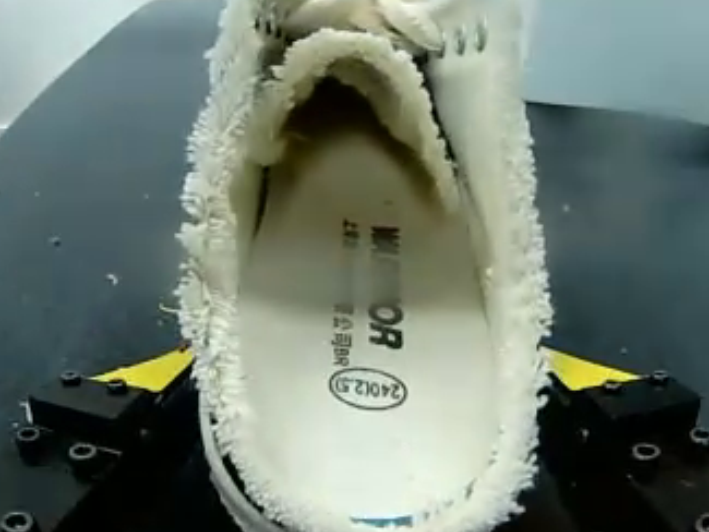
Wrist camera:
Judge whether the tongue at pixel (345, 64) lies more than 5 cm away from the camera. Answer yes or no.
yes
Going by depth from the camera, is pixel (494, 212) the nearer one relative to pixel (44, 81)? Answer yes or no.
yes
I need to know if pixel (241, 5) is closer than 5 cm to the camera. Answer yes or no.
no
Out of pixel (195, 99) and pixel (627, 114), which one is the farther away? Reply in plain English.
That's pixel (627, 114).
